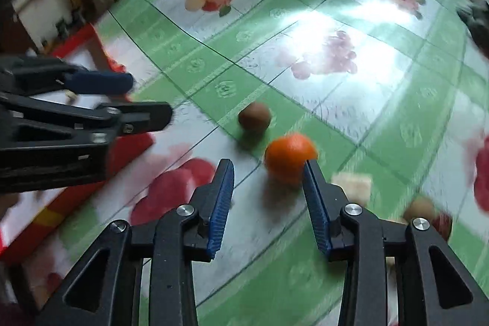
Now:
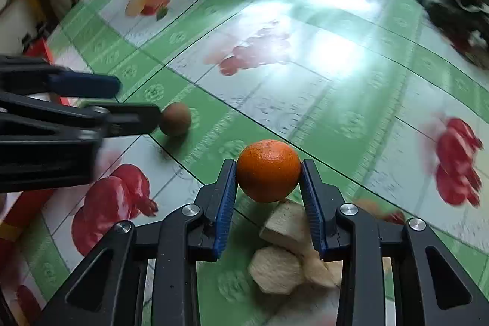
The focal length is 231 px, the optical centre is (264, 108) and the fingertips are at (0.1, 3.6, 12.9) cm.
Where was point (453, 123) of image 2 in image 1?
out of view
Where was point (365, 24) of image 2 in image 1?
[418, 40]
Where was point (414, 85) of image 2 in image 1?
[460, 102]
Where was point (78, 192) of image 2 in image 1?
[138, 184]
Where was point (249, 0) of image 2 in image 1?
[312, 6]
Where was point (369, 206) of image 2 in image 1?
[421, 208]
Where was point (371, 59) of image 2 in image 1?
[424, 74]
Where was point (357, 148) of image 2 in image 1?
[415, 156]
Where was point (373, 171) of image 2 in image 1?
[426, 178]
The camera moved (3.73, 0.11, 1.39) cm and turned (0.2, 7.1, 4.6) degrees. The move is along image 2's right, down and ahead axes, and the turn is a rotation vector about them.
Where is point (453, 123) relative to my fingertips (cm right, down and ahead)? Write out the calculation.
Same point in image 1: out of view, so can't triangulate
Depth ≈ 16.4 cm
Right of the camera ≈ 17.9 cm
Down from the camera ≈ 1.4 cm
From the fingertips = (right, down, depth) − fingertips = (17.9, 1.4, 16.4) − (0.1, 3.6, 12.9) = (17.8, -2.2, 3.5) cm
Is that point where the fingertips would close? no
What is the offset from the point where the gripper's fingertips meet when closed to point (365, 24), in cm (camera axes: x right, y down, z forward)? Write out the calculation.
Same point in image 1: (418, 40)
Lens distortion: too large to triangulate
Depth ≈ 24.6 cm
Right of the camera ≈ 12.1 cm
Down from the camera ≈ -10.1 cm
From the fingertips = (right, down, depth) − fingertips = (12.1, -10.1, 24.6) − (0.1, 3.6, 12.9) = (12.0, -13.7, 11.7) cm
Is that point where the fingertips would close? no
